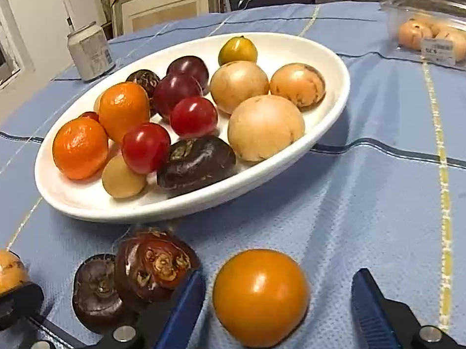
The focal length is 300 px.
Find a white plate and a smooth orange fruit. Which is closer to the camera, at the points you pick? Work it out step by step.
White plate: at (85, 201), depth ~ 17.7 cm
Smooth orange fruit: at (260, 292), depth ~ 10.2 cm
Compare the depths: 10.2 < 17.7
Closer to the camera: smooth orange fruit
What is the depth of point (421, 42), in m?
0.270
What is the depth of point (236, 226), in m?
0.164
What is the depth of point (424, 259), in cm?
13.5
